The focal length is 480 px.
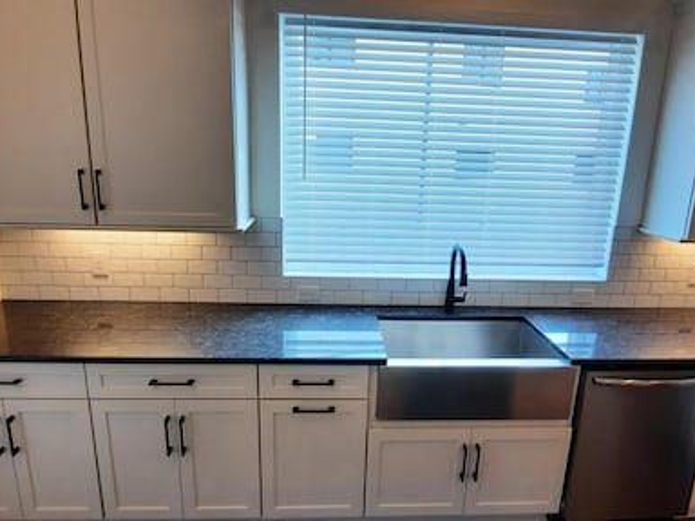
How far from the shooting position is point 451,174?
91.4 inches

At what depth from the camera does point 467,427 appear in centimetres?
192

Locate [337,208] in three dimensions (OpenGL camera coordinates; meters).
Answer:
(-0.05, 0.25, -2.36)

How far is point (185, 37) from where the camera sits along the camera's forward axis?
1.82 m

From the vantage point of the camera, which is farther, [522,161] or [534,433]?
[522,161]

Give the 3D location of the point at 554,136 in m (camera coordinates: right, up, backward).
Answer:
(1.01, 0.60, -2.30)

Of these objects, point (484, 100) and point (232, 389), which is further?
point (484, 100)

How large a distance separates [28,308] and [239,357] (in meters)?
1.21

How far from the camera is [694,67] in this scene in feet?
6.62

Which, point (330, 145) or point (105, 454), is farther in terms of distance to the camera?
point (330, 145)

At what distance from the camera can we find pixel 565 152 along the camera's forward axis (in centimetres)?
232

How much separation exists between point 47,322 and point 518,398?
6.62ft

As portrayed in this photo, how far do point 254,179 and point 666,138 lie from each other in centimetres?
193

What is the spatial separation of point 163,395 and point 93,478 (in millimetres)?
497

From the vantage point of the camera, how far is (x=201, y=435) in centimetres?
191

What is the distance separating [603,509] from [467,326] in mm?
966

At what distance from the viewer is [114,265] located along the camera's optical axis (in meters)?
2.35

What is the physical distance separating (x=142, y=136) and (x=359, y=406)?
136 centimetres

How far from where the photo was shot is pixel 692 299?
249cm

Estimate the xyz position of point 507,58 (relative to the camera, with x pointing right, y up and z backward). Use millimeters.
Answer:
(749, 941, -2207)

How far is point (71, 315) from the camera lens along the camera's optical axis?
2.22 metres
